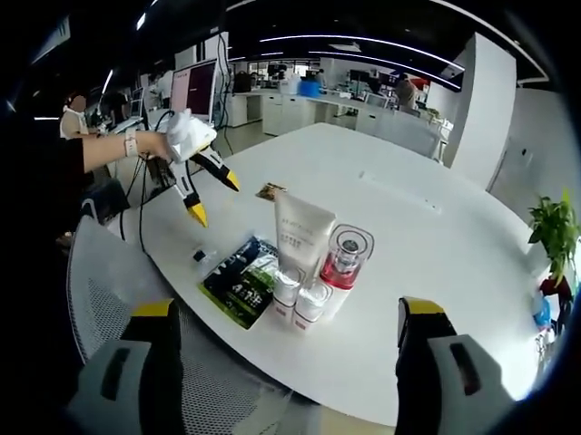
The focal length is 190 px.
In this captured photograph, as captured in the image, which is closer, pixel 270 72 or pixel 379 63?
pixel 379 63

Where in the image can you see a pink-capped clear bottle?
(343, 265)

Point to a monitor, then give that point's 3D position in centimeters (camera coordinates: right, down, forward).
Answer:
(201,90), at (-29.6, -42.9, 49.2)

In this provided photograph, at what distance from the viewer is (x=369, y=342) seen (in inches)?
8.55

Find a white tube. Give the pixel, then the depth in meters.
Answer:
[302,239], 0.174 meters

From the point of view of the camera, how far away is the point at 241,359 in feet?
0.665

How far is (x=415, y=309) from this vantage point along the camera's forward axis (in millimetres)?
76

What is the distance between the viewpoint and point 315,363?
7.80 inches

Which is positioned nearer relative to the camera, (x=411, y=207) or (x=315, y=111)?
(x=411, y=207)

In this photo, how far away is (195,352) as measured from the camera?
199 mm

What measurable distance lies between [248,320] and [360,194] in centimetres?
42.2

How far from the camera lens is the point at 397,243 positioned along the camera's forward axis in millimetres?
367

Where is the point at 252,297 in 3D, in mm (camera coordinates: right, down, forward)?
(-55, 124, 272)

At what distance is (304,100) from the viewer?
2.288 m

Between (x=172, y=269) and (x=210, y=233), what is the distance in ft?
0.362

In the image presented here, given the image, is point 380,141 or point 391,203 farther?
point 380,141

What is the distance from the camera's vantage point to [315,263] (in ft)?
0.599

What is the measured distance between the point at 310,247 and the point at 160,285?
0.287m

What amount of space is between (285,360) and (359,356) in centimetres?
10.4

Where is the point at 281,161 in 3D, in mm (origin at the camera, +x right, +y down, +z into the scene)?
(-23, -187, 629)
